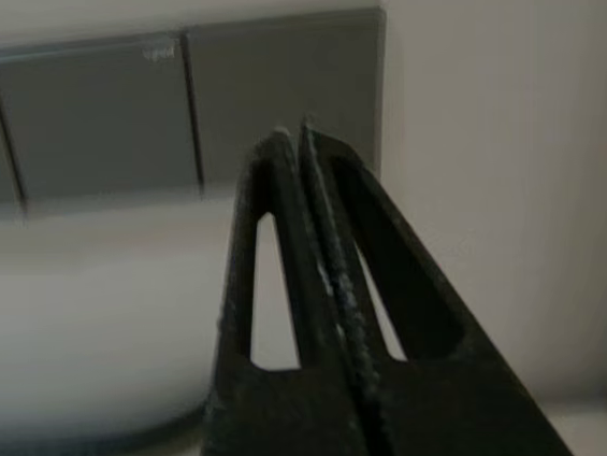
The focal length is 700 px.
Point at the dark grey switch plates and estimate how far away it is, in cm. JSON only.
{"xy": [92, 120], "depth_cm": 31.3}
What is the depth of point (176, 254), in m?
0.37
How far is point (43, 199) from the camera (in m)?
0.33
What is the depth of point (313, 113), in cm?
31.0
